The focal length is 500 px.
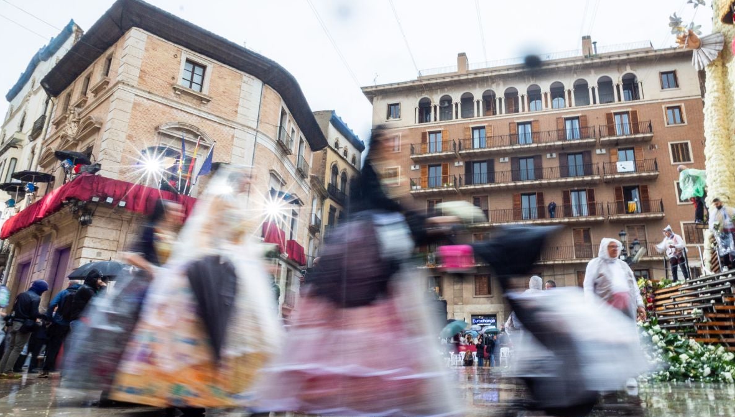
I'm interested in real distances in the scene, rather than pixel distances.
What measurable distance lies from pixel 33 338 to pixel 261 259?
328 inches

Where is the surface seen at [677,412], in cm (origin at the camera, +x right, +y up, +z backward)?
(221, -145, -331)

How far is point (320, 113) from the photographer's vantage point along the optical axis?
33236 millimetres

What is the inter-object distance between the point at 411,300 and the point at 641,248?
83.5ft

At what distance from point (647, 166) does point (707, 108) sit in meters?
16.8

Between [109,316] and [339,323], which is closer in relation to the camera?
[339,323]

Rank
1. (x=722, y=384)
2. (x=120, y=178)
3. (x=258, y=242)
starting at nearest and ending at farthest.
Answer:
(x=258, y=242) → (x=722, y=384) → (x=120, y=178)

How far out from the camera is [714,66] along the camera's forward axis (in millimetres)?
11621

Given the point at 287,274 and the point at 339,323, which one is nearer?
the point at 339,323

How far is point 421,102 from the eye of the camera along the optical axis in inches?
1317

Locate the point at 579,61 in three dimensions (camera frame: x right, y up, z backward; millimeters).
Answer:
(13632, 9452, -30180)

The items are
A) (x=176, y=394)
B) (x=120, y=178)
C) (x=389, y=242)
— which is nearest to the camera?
(x=389, y=242)

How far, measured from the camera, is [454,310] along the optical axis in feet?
91.7

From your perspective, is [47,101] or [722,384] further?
[47,101]

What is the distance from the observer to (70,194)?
49.4 feet

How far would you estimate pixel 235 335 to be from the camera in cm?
370

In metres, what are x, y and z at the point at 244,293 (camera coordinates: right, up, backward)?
(-0.90, -0.64, -3.91)

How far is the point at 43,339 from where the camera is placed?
33.1 feet

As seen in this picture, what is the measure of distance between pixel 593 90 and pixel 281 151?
20338 mm

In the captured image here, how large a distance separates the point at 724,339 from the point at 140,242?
8.48 meters

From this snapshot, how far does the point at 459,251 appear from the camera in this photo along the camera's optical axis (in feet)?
9.60

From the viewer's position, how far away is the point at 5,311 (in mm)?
11714

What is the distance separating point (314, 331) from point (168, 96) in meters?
17.3
